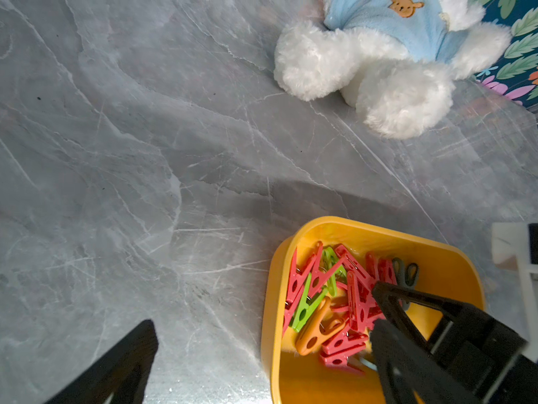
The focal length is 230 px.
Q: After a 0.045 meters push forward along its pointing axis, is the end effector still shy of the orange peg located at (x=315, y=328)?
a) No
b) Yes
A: b) Yes
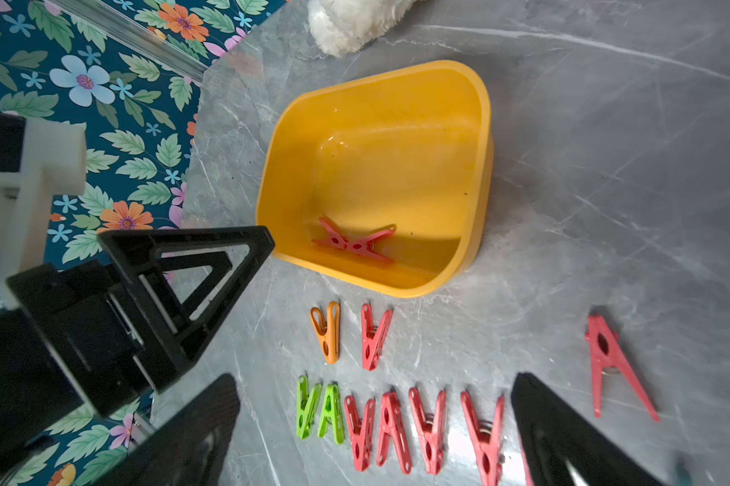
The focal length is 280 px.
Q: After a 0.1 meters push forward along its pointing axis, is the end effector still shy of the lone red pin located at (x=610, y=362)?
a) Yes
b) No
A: b) No
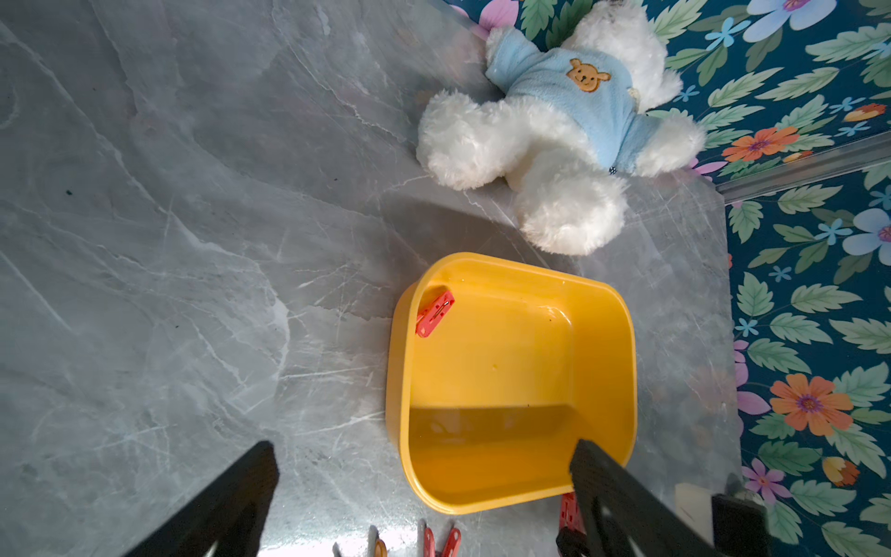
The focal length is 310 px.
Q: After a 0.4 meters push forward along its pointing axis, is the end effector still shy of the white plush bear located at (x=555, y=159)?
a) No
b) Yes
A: a) No
